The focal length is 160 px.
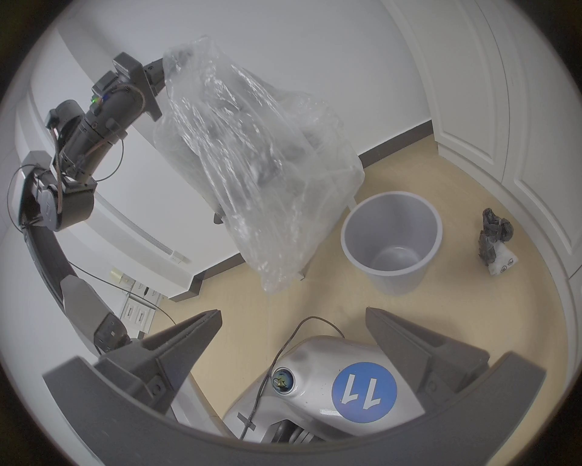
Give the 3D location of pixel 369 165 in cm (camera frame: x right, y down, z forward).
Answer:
(47.9, -41.7, 84.6)

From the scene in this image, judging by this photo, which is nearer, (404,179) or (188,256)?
(404,179)

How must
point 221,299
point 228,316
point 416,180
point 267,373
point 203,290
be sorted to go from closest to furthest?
point 267,373 → point 416,180 → point 228,316 → point 221,299 → point 203,290

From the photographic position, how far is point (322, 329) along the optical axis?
0.484 meters

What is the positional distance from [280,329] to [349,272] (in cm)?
35.8

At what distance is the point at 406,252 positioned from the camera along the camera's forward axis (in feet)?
1.480

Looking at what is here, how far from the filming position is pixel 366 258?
47.8 centimetres

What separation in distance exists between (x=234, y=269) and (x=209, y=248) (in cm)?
23.3

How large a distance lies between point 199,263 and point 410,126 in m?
1.636

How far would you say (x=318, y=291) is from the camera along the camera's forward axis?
59.1cm

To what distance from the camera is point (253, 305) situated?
2.441 ft

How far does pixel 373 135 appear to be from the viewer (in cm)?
71.8

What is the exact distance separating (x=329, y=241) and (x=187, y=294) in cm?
122.7

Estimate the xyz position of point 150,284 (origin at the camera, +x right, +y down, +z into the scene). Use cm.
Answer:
(-121.8, 43.3, 103.6)

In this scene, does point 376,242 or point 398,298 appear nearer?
point 398,298

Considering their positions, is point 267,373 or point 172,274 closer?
point 267,373

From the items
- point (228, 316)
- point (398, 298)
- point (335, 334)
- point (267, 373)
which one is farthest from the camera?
point (228, 316)

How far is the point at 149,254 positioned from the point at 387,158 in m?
1.743

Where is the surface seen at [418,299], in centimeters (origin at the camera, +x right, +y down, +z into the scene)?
(37.7, 19.2, 36.4)

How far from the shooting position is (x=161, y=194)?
0.632 m

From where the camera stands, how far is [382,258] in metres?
0.501

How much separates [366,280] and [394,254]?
0.430ft

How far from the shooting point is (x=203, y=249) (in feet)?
3.026
